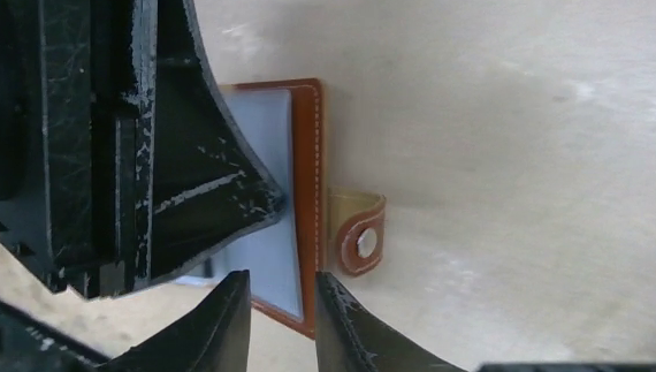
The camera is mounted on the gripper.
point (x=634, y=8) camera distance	7.4 inches
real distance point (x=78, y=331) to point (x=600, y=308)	11.2 inches
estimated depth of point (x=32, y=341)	12.2 inches
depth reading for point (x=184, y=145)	6.0 inches
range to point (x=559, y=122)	7.9 inches
